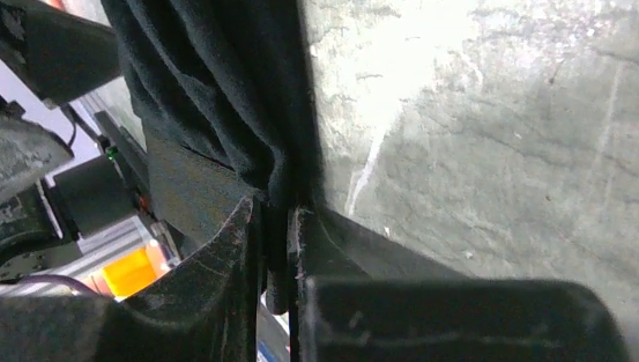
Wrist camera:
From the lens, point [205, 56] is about 125 mm away.
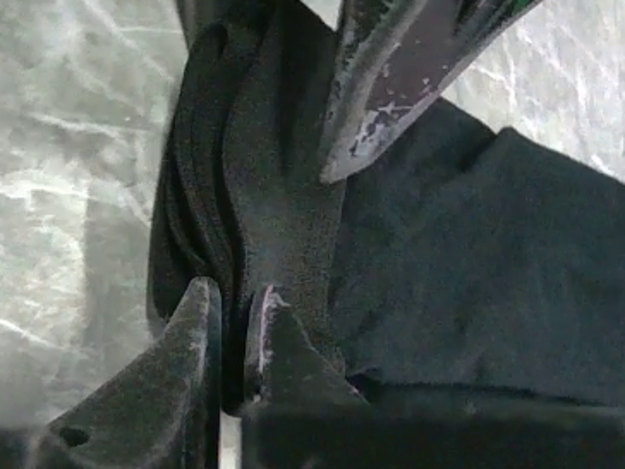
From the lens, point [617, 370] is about 250 mm away.
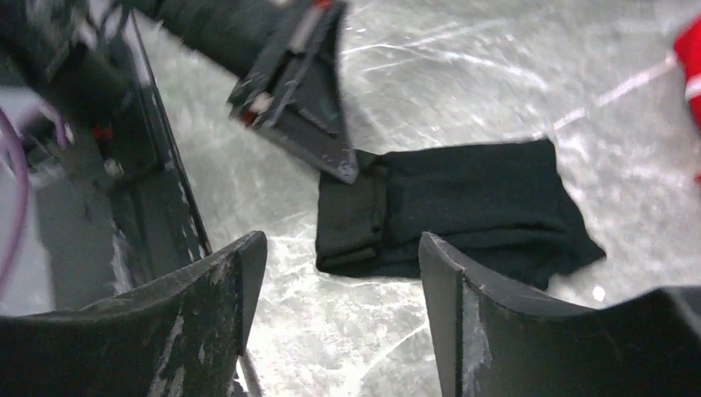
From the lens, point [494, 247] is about 242 mm away.
